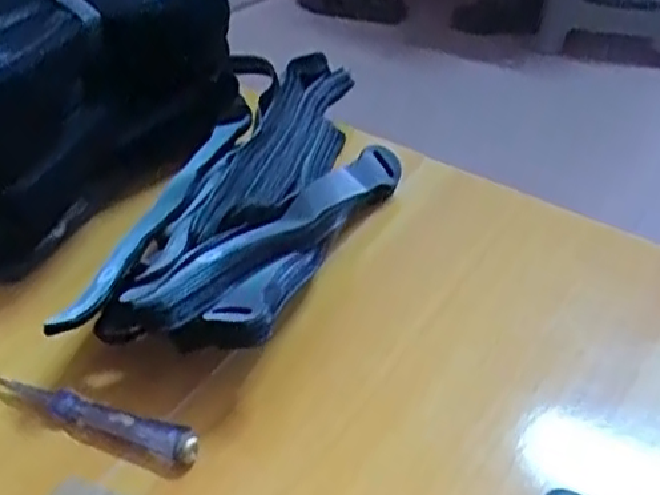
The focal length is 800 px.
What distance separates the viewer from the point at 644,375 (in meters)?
0.425

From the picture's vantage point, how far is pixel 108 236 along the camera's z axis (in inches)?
18.74

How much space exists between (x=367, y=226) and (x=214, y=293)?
140 mm

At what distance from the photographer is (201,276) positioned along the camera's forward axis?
380 millimetres

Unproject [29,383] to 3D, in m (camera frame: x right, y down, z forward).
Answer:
(-0.145, 0.066, 0.398)

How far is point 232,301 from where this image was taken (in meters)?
0.375

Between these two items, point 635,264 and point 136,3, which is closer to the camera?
point 635,264

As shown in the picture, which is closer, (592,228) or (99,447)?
(99,447)

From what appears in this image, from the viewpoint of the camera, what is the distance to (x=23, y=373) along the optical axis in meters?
0.409

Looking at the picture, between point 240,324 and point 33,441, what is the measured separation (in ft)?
0.384

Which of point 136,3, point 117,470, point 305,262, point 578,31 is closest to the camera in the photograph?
point 117,470

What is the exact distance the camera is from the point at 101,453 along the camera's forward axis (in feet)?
1.233

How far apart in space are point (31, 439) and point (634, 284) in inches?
12.80

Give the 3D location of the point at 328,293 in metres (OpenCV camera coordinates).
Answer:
(-0.001, 0.026, 0.461)

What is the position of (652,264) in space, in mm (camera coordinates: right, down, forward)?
(181, 9, 442)

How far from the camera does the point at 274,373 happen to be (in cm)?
42.2

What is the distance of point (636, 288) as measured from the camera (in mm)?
444

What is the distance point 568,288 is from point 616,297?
0.088ft

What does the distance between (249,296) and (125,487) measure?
102 mm

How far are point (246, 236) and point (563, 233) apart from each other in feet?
0.596

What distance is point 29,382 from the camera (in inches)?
15.88

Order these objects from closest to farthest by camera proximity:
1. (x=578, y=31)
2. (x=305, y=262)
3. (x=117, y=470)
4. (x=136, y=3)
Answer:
(x=117, y=470) → (x=305, y=262) → (x=136, y=3) → (x=578, y=31)

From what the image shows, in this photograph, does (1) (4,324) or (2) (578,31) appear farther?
(2) (578,31)
